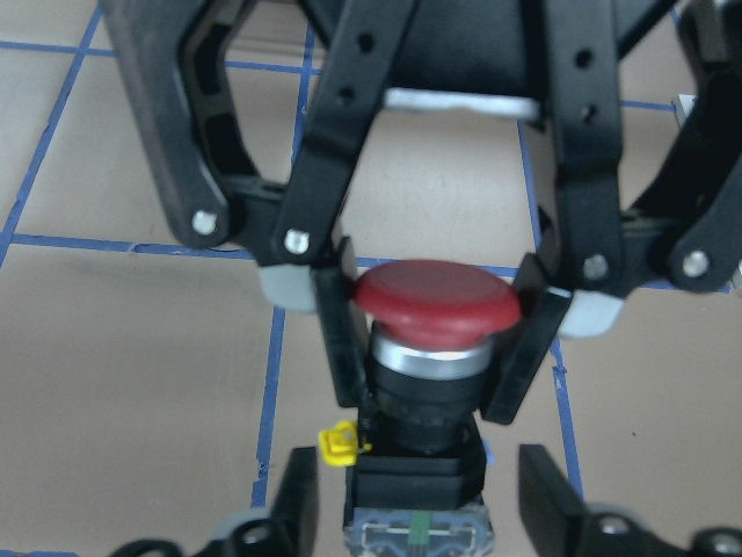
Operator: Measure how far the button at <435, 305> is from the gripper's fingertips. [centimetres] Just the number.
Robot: 7.0
